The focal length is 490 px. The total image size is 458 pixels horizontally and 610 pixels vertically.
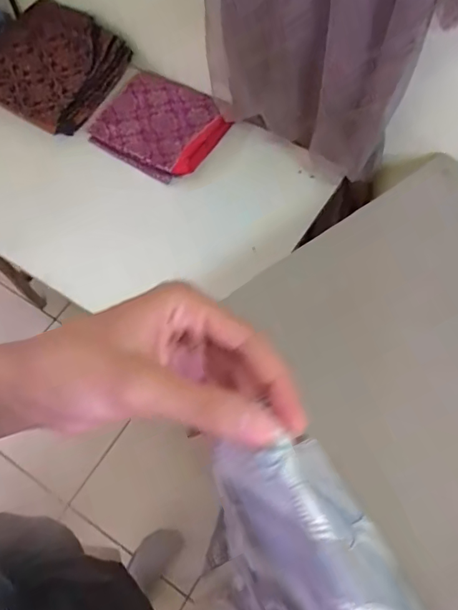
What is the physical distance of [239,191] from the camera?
90.5 cm

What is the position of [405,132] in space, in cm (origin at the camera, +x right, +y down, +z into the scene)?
(27.5, -26.9, 76.2)

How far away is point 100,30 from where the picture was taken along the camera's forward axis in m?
0.948

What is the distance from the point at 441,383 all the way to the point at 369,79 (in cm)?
43.8

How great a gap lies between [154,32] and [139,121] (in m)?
0.298

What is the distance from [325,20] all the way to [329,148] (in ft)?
0.797

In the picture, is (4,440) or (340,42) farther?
(4,440)

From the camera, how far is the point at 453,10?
56.6cm

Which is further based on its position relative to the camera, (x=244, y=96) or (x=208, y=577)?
(x=208, y=577)

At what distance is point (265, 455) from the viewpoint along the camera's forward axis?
218 mm

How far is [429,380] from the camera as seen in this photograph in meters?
0.533

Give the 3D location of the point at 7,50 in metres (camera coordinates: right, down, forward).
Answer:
(-0.448, -0.516, 0.990)

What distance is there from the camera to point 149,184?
35.99 inches

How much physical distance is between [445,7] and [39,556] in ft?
2.392

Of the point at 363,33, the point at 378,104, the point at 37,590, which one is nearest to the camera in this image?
the point at 37,590

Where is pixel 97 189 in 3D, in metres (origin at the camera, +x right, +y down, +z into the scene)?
(-0.263, -0.232, 0.980)

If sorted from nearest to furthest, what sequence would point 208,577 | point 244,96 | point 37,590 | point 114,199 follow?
point 37,590 < point 244,96 < point 114,199 < point 208,577

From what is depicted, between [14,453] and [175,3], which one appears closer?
[175,3]

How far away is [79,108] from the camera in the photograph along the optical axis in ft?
3.091

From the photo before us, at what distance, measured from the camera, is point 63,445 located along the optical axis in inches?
53.20

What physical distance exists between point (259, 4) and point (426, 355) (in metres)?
0.537

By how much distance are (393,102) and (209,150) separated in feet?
1.140

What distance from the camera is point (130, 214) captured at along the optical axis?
0.952 meters
